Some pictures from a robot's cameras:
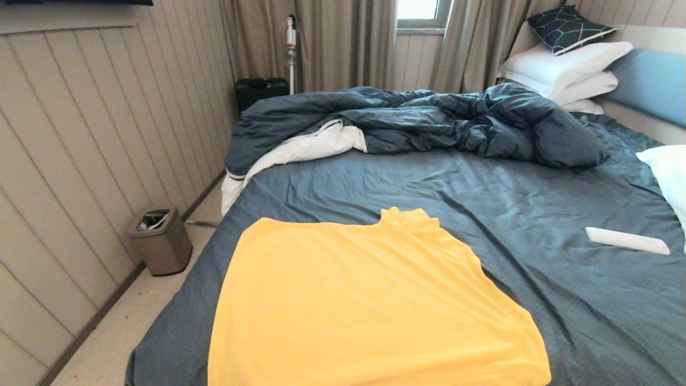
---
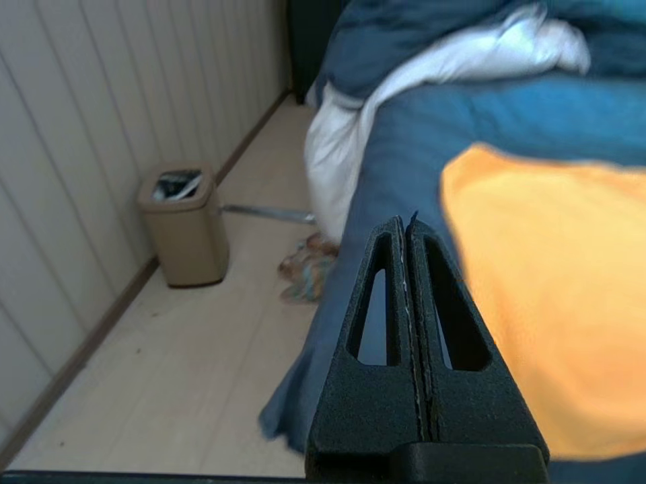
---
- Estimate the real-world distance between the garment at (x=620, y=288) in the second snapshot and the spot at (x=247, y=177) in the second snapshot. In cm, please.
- 134.3 centimetres
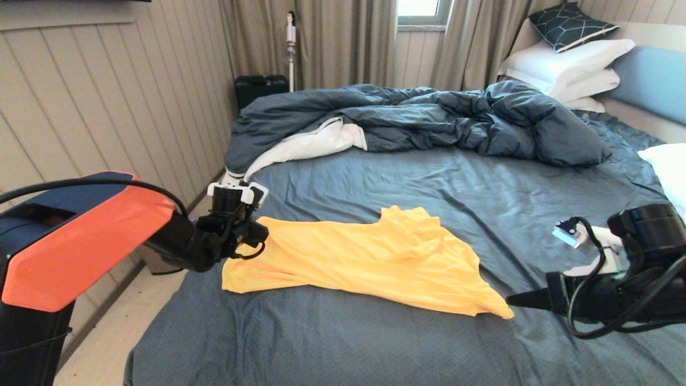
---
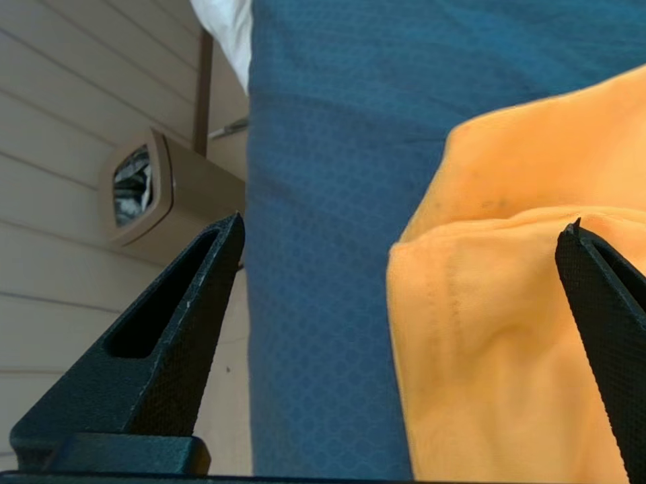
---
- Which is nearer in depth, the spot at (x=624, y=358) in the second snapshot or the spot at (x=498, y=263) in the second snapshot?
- the spot at (x=624, y=358) in the second snapshot
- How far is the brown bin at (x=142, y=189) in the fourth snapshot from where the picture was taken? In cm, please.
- 84.9 centimetres
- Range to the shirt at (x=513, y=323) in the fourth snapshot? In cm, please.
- 13.2 centimetres
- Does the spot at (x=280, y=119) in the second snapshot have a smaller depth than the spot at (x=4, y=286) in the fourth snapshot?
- nope
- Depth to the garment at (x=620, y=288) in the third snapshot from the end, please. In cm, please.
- 41.6 centimetres
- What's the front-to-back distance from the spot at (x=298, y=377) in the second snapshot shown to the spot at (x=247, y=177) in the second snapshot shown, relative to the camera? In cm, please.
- 116.9 centimetres
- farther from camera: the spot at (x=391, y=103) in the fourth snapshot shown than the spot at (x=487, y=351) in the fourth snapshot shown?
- yep
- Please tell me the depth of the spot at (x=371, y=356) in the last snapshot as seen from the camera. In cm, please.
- 16.7 centimetres
